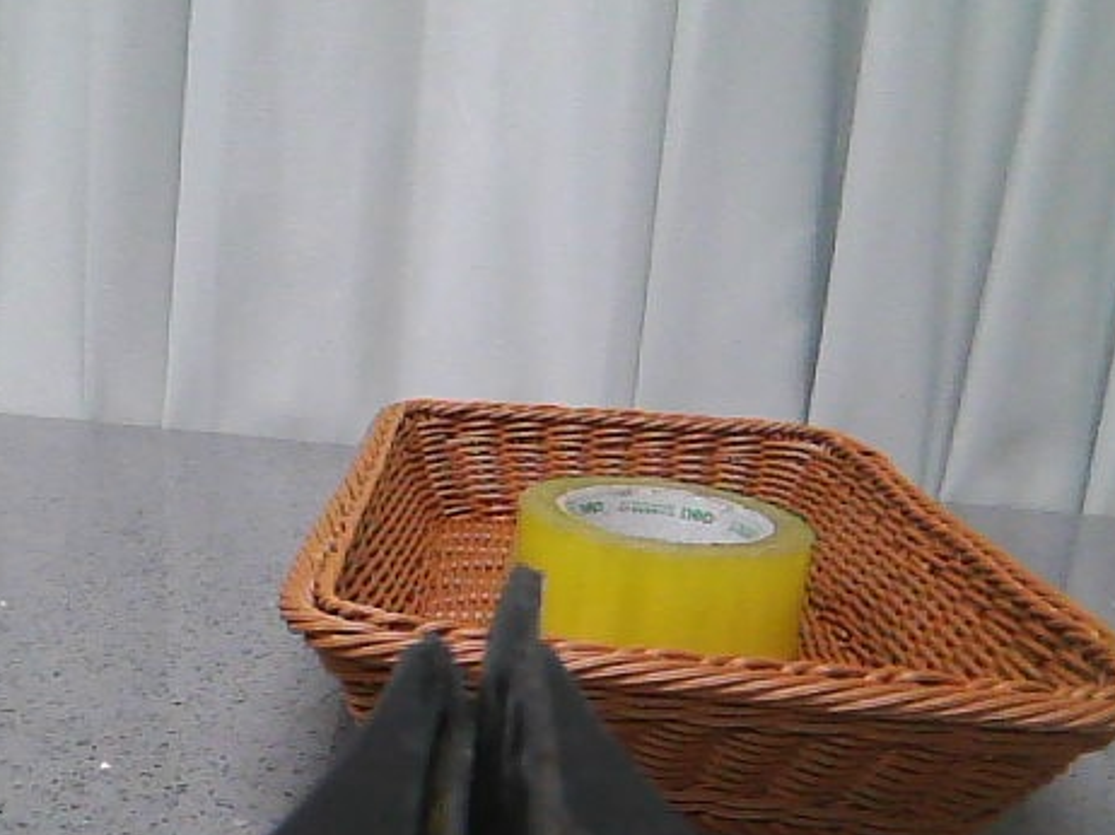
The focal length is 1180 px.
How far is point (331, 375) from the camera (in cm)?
80.0
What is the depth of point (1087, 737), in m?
0.30
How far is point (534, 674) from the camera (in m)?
0.11
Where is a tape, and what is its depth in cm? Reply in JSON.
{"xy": [660, 563], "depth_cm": 39.9}
